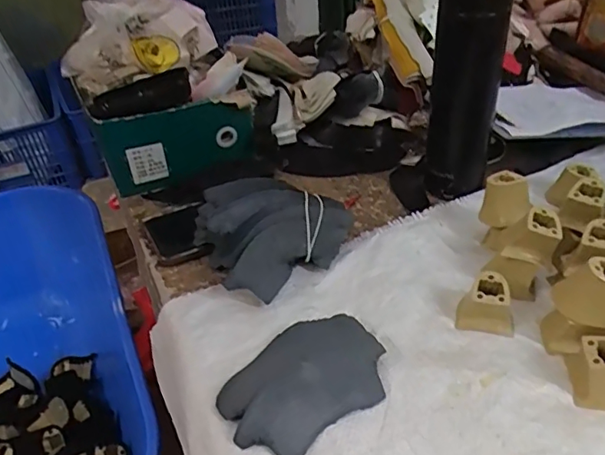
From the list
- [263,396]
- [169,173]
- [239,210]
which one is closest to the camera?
[263,396]

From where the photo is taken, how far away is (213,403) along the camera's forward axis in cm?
38.1

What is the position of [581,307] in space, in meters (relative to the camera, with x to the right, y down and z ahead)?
(0.207, 0.059, 0.389)

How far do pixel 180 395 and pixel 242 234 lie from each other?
0.142 metres

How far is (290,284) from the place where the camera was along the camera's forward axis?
47.3 cm

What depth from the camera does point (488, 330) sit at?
422 millimetres

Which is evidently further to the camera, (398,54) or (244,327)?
(398,54)

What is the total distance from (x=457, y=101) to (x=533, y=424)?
31.8 centimetres

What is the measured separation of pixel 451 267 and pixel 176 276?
261 mm

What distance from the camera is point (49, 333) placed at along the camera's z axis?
797mm

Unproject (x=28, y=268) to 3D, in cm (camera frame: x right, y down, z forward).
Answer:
(-42.0, 6.3, 80.5)

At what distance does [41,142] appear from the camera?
5.434ft

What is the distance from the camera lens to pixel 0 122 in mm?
1819

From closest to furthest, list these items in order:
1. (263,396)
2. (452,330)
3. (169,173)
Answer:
(263,396)
(452,330)
(169,173)

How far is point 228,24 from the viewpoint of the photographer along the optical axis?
98.39 inches

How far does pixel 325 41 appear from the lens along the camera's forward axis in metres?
0.830

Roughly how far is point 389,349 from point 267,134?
1.152 feet

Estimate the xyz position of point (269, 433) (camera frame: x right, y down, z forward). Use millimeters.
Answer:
(-22, 138, 350)

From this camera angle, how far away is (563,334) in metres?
0.393

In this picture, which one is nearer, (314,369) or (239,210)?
(314,369)

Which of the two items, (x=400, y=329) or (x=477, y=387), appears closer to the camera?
(x=477, y=387)

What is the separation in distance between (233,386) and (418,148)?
0.398 metres

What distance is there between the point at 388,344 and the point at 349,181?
10.13 inches
